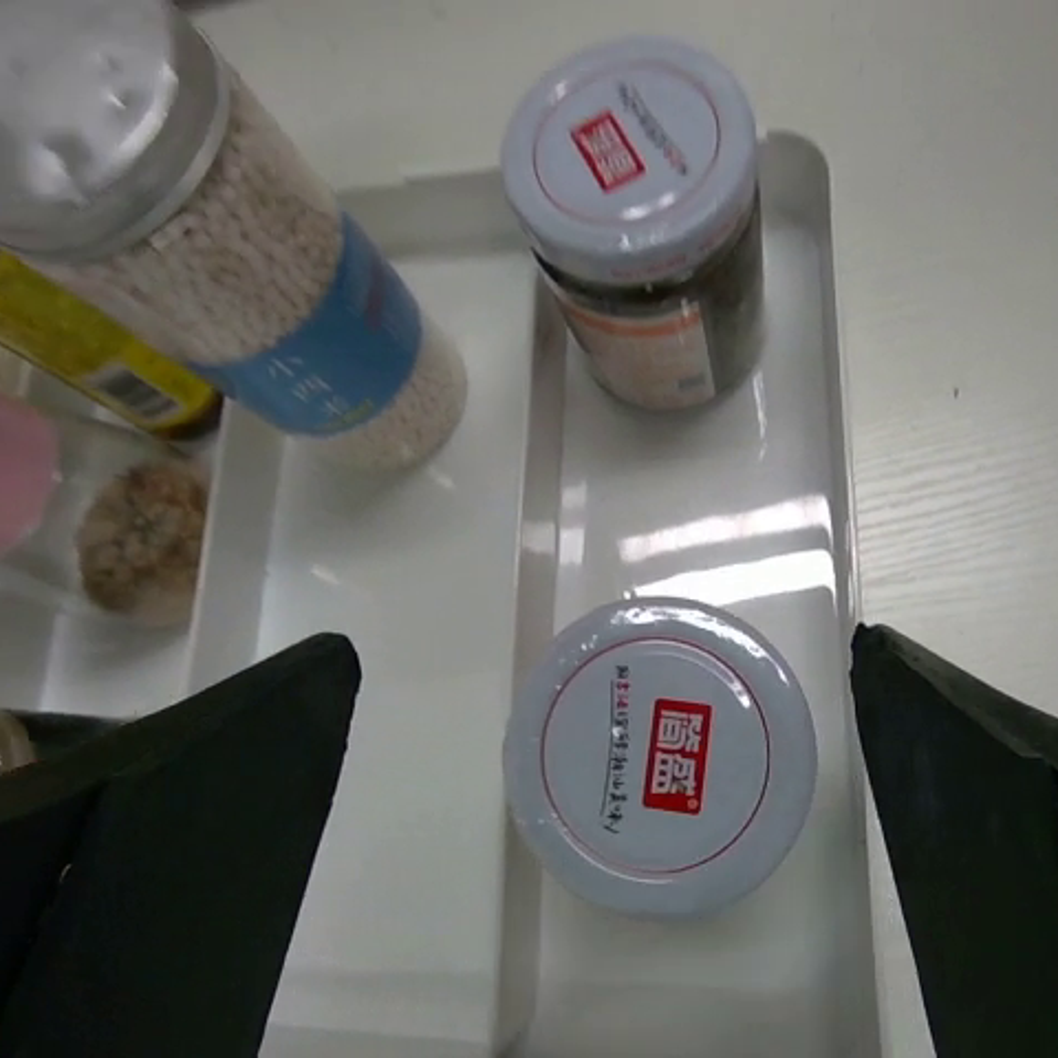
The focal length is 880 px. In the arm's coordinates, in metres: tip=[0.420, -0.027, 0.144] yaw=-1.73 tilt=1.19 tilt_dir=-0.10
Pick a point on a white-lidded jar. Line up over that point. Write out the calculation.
White-lidded jar: at (660, 732)
Where the gripper would land: (638, 679)
Offset right in the picture ≈ 0.004 m
Offset up in the picture ≈ -0.012 m
Picture right, in the arm's axes = (cos(yaw), sin(yaw)) = (cos(-1.73), sin(-1.73)) = (-0.159, -0.987)
Picture up, in the arm's axes = (-sin(yaw), cos(yaw)) = (0.987, -0.159)
Move = offset right × picture right + offset up × picture up = 0.004 × (-0.159, -0.987) + (-0.012) × (0.987, -0.159) = (-0.012, -0.002) m
Goal = tip + move = (0.420, -0.027) + (-0.012, -0.002) = (0.408, -0.029) m
Length of the move = √((-0.012)² + (-0.002)²) = 0.012 m
Already lined up (within 0.02 m)? 0.012 < 0.02, so yes
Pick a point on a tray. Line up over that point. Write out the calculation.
Tray: at (567, 501)
Where the gripper would land: (638, 679)
Offset right in the picture ≈ -0.032 m
Offset up in the picture ≈ 0.065 m
Picture right, in the arm's axes = (cos(yaw), sin(yaw)) = (cos(-1.73), sin(-1.73)) = (-0.159, -0.987)
Picture up, in the arm's axes = (-sin(yaw), cos(yaw)) = (0.987, -0.159)
Move = offset right × picture right + offset up × picture up = -0.032 × (-0.159, -0.987) + 0.065 × (0.987, -0.159) = (0.069, 0.021) m
Goal = tip + move = (0.420, -0.027) + (0.069, 0.021) = (0.489, -0.006) m
Length of the move = √(0.069² + 0.021²) = 0.072 m
Already lined up (within 0.02 m)? 0.072 ≥ 0.02, so no
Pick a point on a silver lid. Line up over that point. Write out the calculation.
Silver lid: at (71, 111)
Where the gripper would land: (638, 679)
Offset right in the picture ≈ -0.085 m
Offset up in the picture ≈ 0.090 m
Picture right, in the arm's axes = (cos(yaw), sin(yaw)) = (cos(-1.73), sin(-1.73)) = (-0.159, -0.987)
Picture up, in the arm's axes = (-sin(yaw), cos(yaw)) = (0.987, -0.159)
Move = offset right × picture right + offset up × picture up = -0.085 × (-0.159, -0.987) + 0.090 × (0.987, -0.159) = (0.102, 0.070) m
Goal = tip + move = (0.420, -0.027) + (0.102, 0.070) = (0.522, 0.043) m
Length of the move = √(0.102² + 0.070²) = 0.124 m
Already lined up (within 0.02 m)? 0.124 ≥ 0.02, so no
